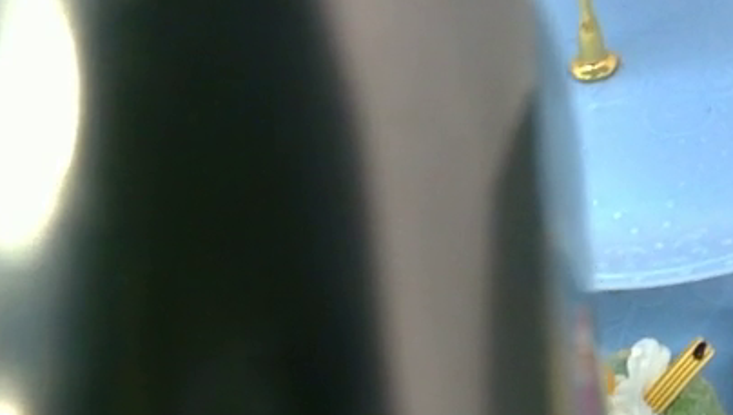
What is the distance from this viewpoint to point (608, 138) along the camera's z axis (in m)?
0.220

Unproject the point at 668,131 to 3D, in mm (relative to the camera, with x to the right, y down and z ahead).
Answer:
(83, -21, 214)

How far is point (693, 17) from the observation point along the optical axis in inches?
9.66

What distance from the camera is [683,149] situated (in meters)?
0.207

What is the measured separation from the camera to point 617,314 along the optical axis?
293mm

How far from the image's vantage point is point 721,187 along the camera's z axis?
0.191 metres

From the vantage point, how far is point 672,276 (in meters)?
0.162

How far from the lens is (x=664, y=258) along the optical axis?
0.171 meters

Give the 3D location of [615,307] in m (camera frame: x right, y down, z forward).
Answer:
(0.096, 0.038, 0.296)

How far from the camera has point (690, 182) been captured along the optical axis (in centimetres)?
19.7

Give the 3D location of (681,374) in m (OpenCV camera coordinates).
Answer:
(0.095, 0.050, 0.228)

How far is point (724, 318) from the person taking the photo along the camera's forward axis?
0.278 m
